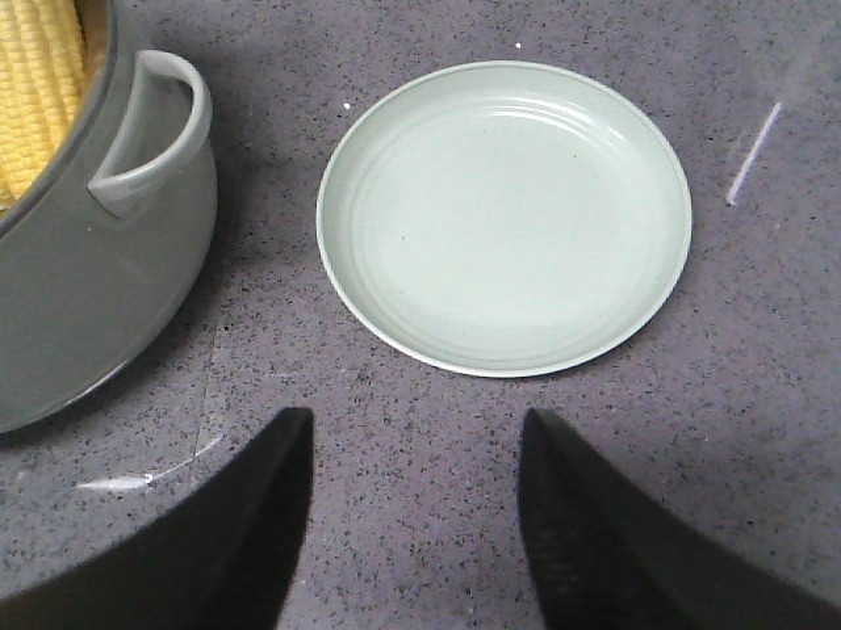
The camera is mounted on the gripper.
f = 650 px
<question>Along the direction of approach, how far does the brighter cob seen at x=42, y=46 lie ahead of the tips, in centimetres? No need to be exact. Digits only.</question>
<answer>19</answer>
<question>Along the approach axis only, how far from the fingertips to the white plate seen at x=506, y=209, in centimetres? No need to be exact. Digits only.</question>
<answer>26</answer>
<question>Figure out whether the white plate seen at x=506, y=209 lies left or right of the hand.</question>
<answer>right</answer>
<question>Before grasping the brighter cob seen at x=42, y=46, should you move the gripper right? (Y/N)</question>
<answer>N</answer>
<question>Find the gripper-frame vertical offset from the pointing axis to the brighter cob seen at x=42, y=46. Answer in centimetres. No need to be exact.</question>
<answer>7 up</answer>
